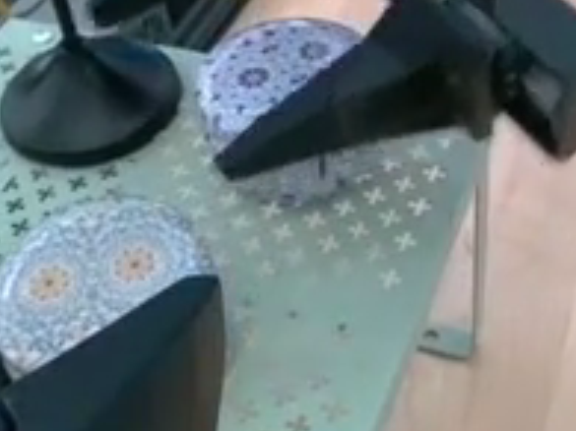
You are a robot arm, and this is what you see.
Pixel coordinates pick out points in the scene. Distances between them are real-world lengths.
Point (293,358) is how far from point (459,411)? 0.158 meters.
how far behind point (412,107), depth-wise, is point (506,414)? 0.142 meters.
Is point (110,394) in excess of 0.1 meters from the lens? Reply YES or NO. NO.
Quick one: how much further out is point (459,411) than point (63,402)? 0.343 meters.
What depth would a depth sensor at the camera report for point (293,358)? 0.286 meters.
Let me know the depth of point (196,63). 0.387 meters.
Measure the straight-line distance from point (196,63) to point (506,414). 0.200 meters.
